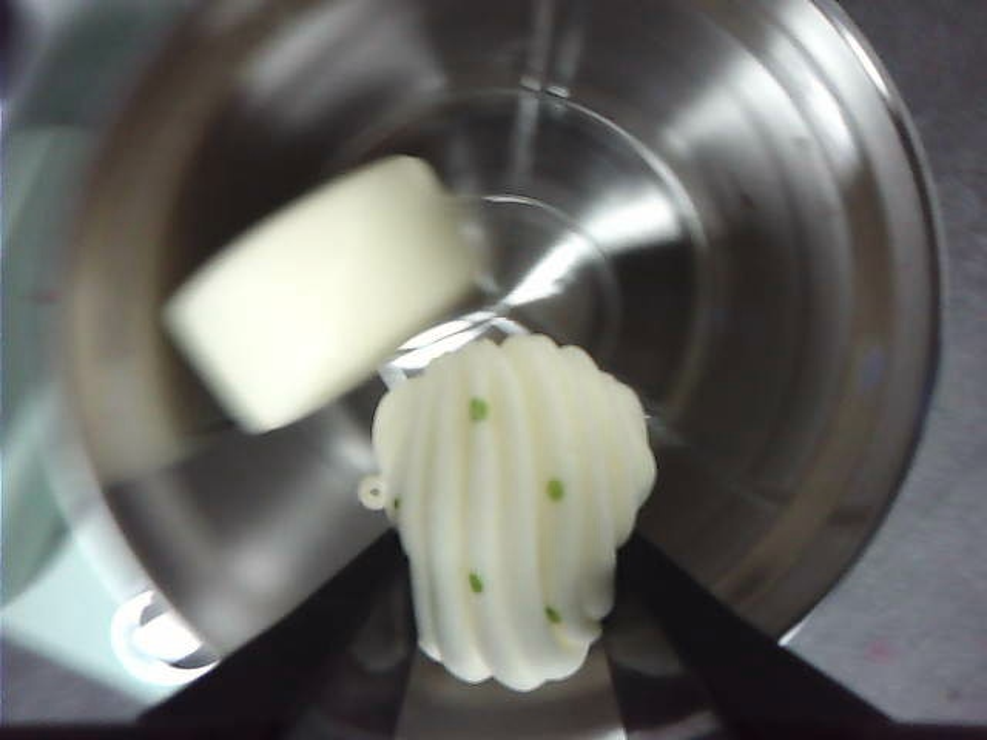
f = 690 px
For a two-finger grasp, how wide is the pleated bun located at (517,526)? 4.1 centimetres
So how far is the smooth loaf-like bun located at (316,295) from the pleated bun located at (517,526)? roughly 6.5 centimetres
Does the smooth loaf-like bun located at (316,295) or the pleated bun located at (517,526) sit farther from the camera? I'd go with the smooth loaf-like bun.
